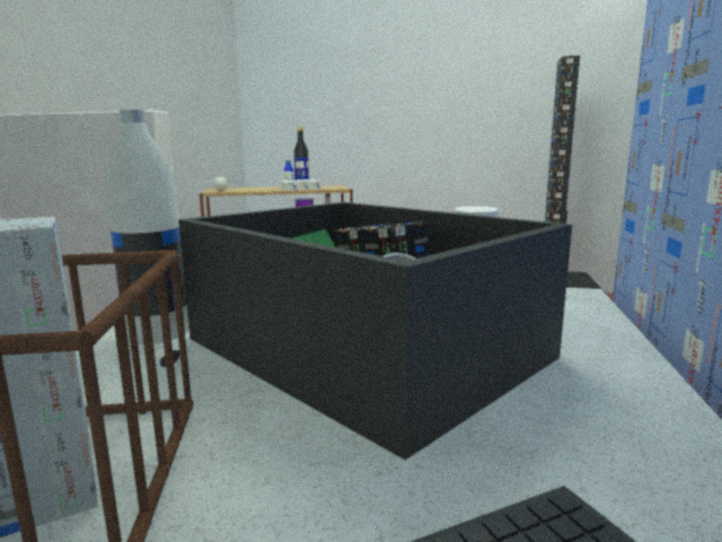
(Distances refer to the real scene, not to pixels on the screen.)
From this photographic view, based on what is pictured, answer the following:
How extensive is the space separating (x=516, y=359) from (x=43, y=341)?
0.44 m

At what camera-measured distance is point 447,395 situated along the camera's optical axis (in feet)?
1.49

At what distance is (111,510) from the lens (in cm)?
28.5

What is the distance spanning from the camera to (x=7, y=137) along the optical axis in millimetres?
1991

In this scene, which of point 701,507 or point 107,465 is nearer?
point 107,465

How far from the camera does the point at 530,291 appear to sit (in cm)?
53.8

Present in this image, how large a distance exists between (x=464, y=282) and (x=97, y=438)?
303 millimetres

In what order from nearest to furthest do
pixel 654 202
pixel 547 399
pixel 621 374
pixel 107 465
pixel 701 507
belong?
1. pixel 107 465
2. pixel 701 507
3. pixel 547 399
4. pixel 621 374
5. pixel 654 202

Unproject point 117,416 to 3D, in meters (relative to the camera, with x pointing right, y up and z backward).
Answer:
(-0.245, -0.146, -0.499)

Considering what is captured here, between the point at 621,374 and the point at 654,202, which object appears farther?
the point at 654,202

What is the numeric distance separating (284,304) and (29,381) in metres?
0.23

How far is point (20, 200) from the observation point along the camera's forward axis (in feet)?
6.72

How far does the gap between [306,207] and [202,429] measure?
1.350ft

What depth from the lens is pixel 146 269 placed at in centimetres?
66.0

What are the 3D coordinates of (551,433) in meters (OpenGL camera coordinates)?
(0.177, -0.151, -0.462)

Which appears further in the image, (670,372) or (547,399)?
(670,372)

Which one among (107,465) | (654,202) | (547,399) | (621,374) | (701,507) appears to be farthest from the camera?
(654,202)

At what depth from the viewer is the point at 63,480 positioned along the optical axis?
35.5 cm

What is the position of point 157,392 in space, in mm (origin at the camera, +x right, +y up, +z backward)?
(-159, -94, -386)

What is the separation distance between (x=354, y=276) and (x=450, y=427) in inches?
6.81

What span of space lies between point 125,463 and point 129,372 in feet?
0.49

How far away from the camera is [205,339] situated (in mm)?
663

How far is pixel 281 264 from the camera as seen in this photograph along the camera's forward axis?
0.51 m
